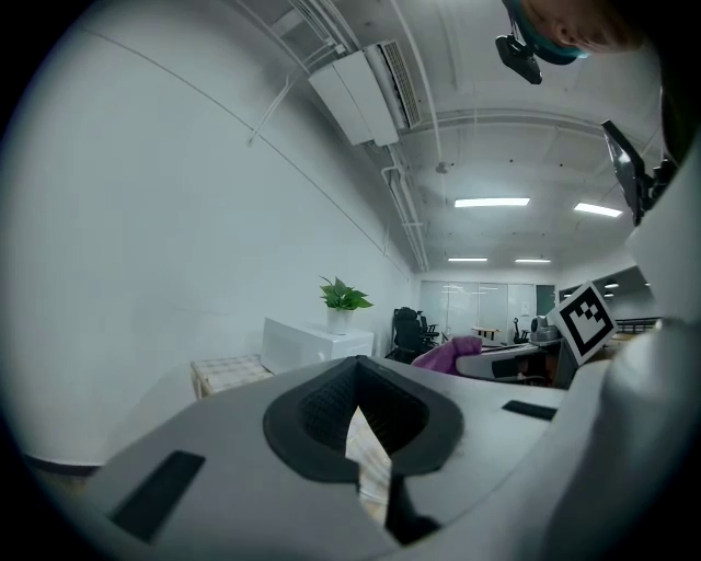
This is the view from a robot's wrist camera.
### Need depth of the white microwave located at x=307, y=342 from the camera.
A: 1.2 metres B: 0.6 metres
B

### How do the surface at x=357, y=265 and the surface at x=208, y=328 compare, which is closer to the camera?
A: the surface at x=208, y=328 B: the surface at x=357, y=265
A

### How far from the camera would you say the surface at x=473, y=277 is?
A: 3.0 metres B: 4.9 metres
B

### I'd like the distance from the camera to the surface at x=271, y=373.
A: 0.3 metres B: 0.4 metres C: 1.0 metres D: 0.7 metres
D

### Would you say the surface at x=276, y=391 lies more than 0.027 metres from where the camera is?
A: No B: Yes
B

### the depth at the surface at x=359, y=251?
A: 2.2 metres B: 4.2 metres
A

